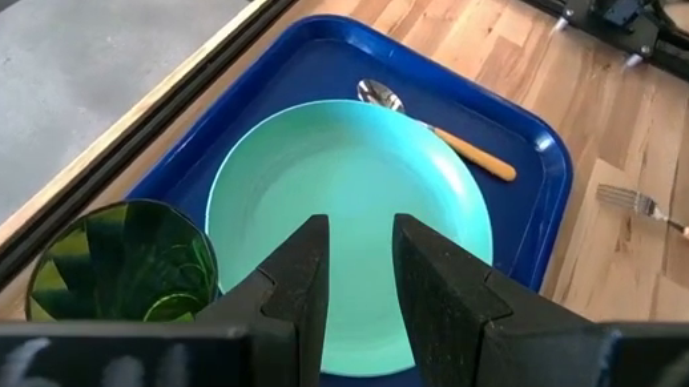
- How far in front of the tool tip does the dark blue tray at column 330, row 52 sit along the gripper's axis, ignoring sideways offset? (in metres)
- About 0.441 metres, forward only.
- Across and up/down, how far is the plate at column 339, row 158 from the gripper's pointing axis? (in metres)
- Move the gripper 0.002 metres right and 0.093 metres down.
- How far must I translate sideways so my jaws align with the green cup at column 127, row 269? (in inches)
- Approximately 5.5 inches left.
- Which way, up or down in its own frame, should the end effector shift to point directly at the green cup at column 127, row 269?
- You'd move down.
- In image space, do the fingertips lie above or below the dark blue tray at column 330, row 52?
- In the photo, the fingertips are below the dark blue tray at column 330, row 52.
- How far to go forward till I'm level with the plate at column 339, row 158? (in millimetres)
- Estimated 318 millimetres.
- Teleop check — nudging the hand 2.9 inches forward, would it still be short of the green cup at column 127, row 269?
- Yes.
